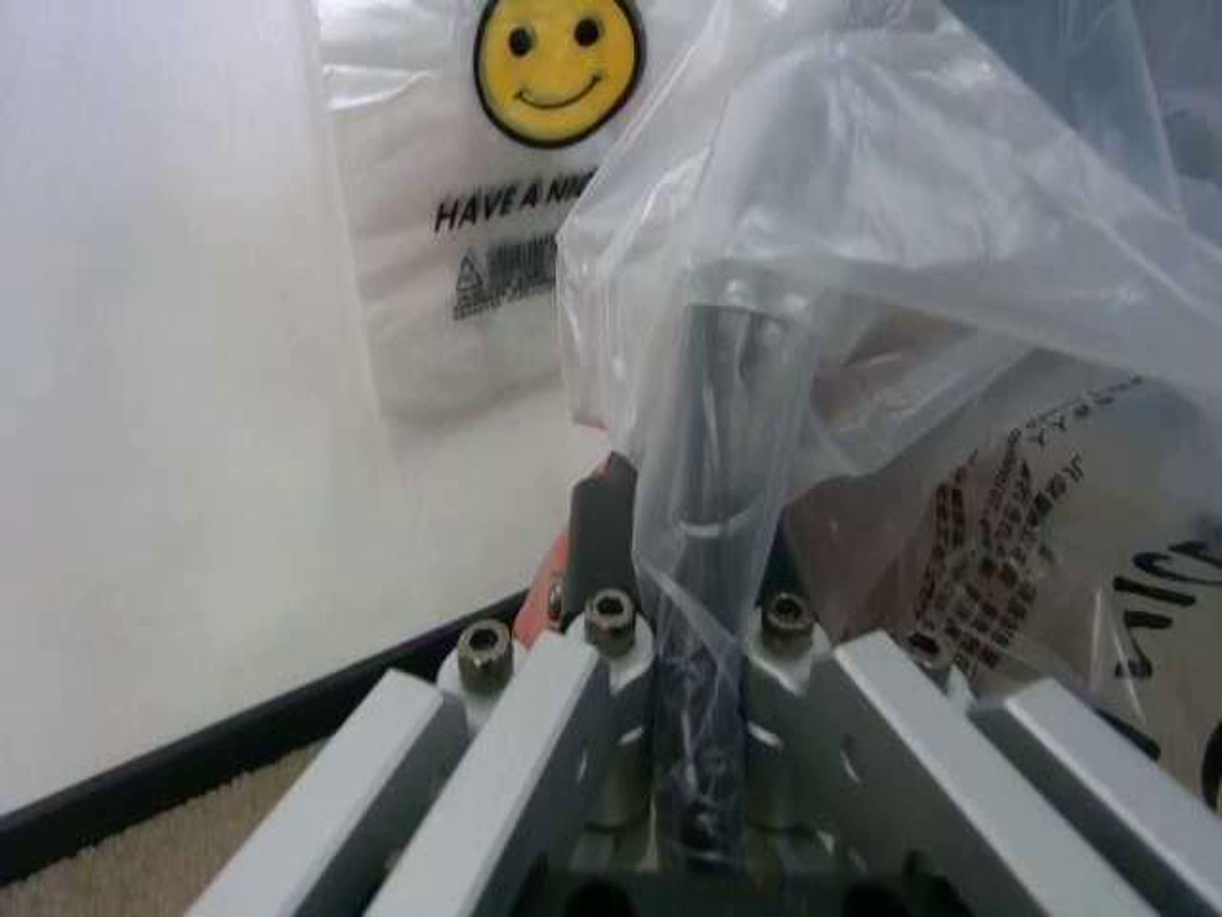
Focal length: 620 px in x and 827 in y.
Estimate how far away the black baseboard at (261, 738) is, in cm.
51.1
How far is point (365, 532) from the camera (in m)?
0.513
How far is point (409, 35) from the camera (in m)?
0.377
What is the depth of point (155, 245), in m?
0.381
